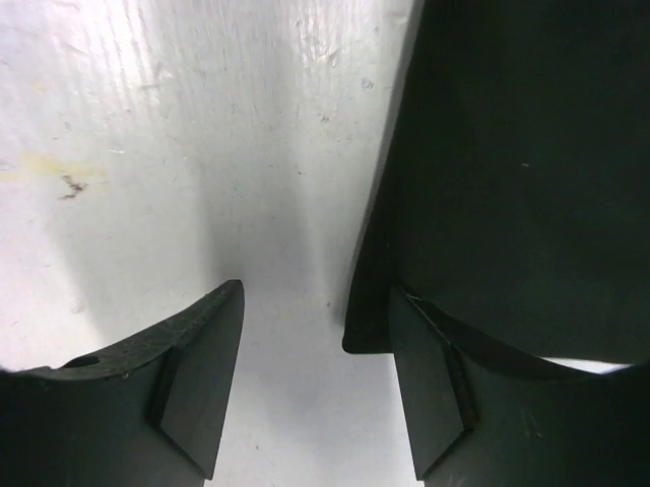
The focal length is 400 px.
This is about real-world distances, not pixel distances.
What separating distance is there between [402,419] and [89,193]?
0.168 metres

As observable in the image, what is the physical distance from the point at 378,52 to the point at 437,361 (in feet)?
0.313

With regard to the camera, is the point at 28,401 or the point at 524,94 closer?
the point at 28,401

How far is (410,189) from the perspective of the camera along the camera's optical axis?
0.144 meters

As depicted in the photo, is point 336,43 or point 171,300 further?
point 171,300

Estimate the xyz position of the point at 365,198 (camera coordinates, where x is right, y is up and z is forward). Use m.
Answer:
(0.015, 0.016, 0.146)

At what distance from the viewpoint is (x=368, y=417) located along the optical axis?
0.626 ft

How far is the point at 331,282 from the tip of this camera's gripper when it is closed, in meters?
0.011

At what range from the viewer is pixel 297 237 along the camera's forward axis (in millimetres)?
148

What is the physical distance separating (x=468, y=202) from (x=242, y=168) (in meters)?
0.083

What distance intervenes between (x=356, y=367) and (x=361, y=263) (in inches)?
2.08

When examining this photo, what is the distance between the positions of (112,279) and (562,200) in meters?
0.171

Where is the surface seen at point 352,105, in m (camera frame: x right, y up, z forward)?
(0.010, 0.045, 0.132)

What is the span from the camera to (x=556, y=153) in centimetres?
14.4

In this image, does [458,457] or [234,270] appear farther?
[234,270]

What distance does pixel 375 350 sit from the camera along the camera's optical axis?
17.2 centimetres

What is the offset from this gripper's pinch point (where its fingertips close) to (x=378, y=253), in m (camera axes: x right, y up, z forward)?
(0.024, 0.015, 0.004)

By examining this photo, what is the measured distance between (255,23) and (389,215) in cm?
7.7

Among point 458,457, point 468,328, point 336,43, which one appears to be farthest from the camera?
point 336,43

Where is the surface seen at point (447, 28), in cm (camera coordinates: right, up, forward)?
(3.9, 6.7, 12.4)

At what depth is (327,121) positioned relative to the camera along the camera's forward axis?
0.133 m

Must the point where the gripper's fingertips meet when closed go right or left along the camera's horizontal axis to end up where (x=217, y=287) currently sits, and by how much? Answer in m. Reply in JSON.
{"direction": "left", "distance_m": 0.033}

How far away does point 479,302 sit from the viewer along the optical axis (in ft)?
0.543

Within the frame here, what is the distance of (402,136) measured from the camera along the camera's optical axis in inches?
5.39

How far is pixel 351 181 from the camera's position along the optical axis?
14.2cm

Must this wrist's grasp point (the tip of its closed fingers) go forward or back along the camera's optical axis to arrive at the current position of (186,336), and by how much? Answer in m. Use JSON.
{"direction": "back", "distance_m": 0.058}

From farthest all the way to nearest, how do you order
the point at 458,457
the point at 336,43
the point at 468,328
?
the point at 336,43
the point at 468,328
the point at 458,457
